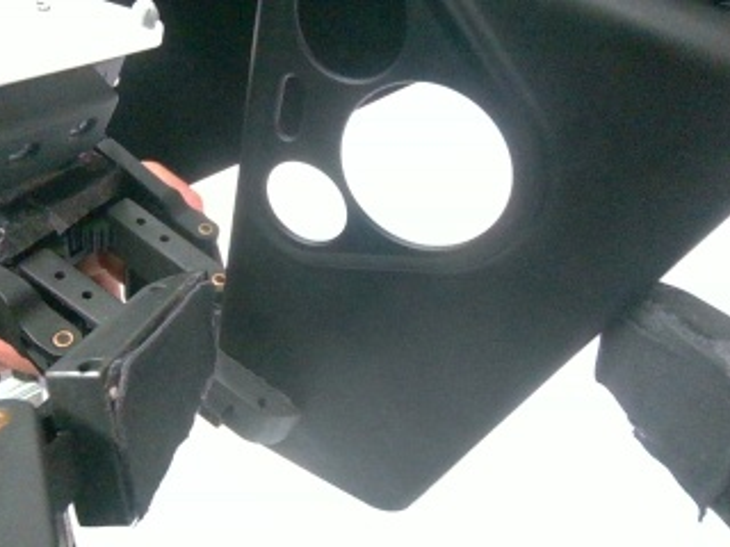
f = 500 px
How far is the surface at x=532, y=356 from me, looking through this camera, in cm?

It's roughly 10.1 centimeters from the lens.

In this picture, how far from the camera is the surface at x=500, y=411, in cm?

I'd estimate 11.1 centimeters.

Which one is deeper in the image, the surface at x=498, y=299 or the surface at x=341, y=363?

The surface at x=341, y=363.

